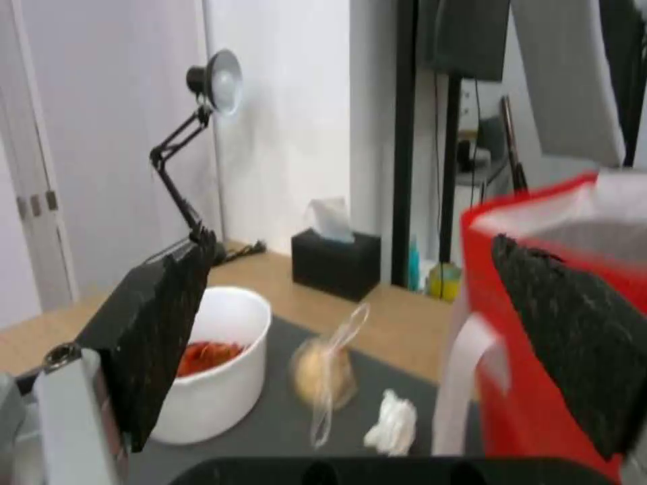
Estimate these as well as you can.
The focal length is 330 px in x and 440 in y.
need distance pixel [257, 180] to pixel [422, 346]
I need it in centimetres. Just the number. 66.3
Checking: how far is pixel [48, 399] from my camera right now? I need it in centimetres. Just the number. 6.4
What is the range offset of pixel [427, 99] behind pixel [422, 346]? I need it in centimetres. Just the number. 56.4
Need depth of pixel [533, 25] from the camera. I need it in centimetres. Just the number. 132.4
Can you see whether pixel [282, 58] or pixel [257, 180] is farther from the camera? pixel [257, 180]
